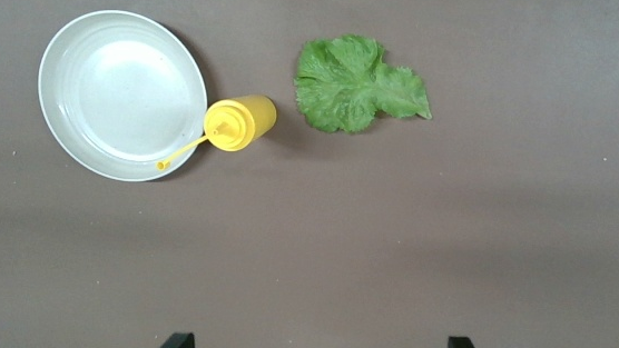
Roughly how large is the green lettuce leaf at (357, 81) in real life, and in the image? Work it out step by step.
Actual size: about 14.2 cm
Opposite edges: (296, 92), (413, 73)
Size in pixels = sqrt((413 - 296)^2 + (92 - 73)^2) = 119 px
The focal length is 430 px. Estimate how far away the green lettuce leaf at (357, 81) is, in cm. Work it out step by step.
Distance from the camera = focal length * actual size / size in pixels = 430 * 14.2 / 119 = 51.3 cm
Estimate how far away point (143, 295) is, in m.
0.59
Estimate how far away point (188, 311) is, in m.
0.60
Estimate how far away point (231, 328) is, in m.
0.61
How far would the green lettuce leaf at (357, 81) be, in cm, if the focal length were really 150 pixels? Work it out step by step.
Distance from the camera = focal length * actual size / size in pixels = 150 * 14.2 / 119 = 17.9 cm
